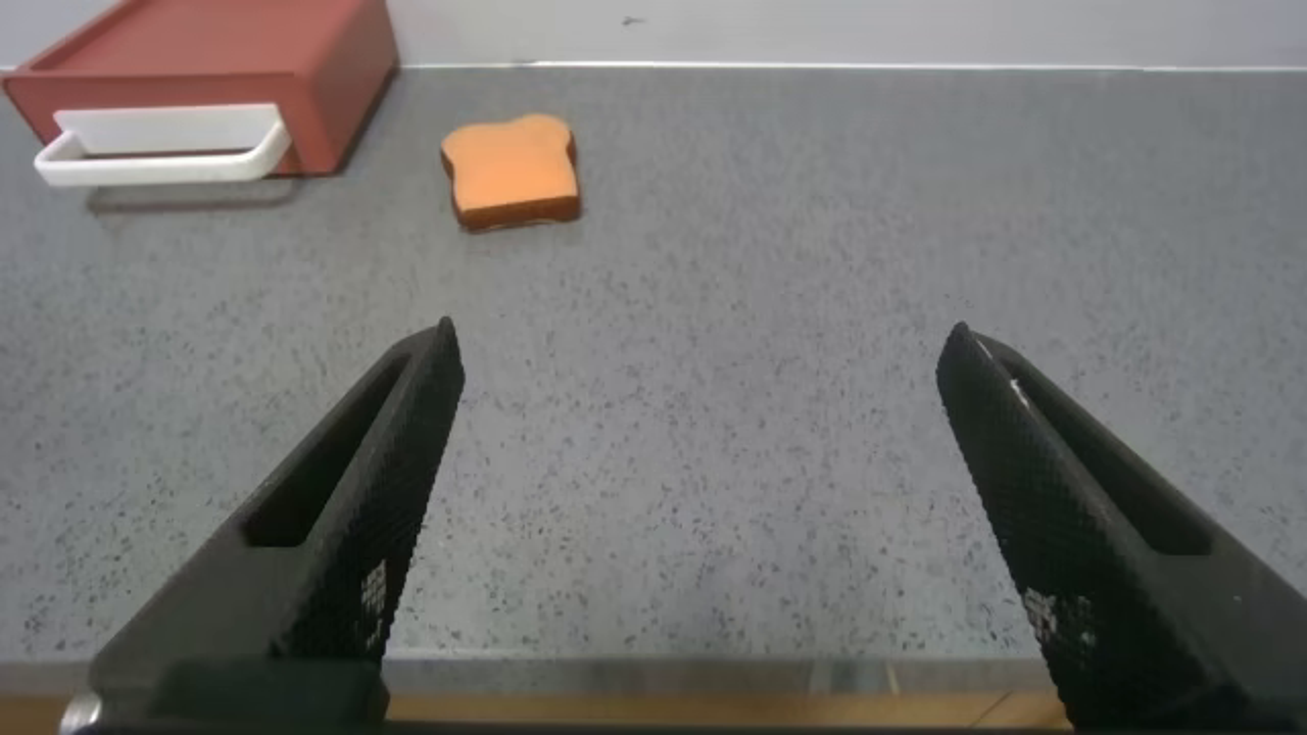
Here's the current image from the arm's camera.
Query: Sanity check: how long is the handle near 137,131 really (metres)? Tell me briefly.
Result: Lengthwise, the handle near 137,131 comes in at around 0.155 meters.
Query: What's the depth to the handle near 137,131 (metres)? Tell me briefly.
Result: Looking through the camera, the handle near 137,131 is about 0.455 meters away.
